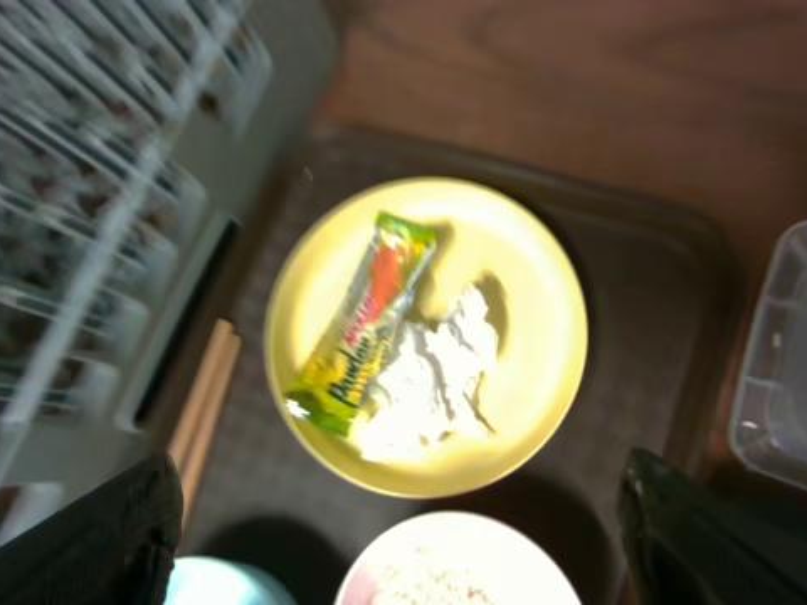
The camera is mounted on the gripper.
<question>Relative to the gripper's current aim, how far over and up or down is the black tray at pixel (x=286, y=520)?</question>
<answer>Left: 6.2 centimetres, down: 18.3 centimetres</answer>
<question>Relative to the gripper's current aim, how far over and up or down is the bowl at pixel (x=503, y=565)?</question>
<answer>Right: 5.7 centimetres, down: 16.5 centimetres</answer>
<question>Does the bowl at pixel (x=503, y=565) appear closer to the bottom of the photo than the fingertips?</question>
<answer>Yes</answer>
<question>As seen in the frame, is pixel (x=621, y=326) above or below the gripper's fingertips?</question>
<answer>Above</answer>
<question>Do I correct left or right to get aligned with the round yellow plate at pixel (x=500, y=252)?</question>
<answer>Right</answer>
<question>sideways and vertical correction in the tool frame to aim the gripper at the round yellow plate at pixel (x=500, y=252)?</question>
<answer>Right: 6.5 centimetres, down: 3.8 centimetres</answer>
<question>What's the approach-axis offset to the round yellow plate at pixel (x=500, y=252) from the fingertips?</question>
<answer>About 23.4 centimetres</answer>
